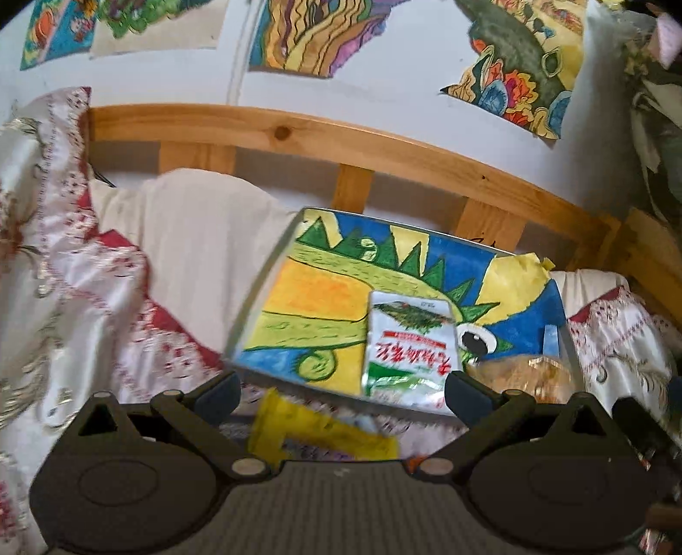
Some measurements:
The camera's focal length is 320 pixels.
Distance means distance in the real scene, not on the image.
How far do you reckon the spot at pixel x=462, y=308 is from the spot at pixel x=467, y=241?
about 101 mm

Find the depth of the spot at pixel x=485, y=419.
about 78 mm

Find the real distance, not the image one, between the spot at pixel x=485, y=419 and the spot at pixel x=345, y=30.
about 485 mm

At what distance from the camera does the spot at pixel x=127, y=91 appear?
about 370 mm

